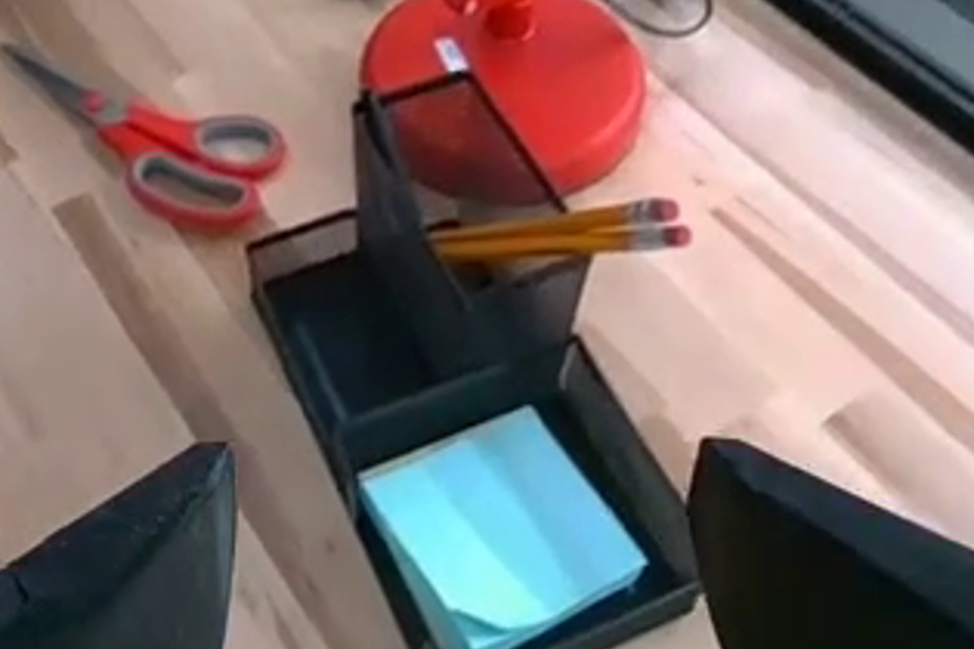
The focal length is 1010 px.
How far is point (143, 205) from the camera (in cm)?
49.1
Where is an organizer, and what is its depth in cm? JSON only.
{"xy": [428, 341], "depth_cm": 40.7}
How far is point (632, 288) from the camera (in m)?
0.466
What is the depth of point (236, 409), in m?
0.430
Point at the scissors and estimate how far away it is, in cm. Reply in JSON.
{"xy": [199, 162], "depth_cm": 50.1}
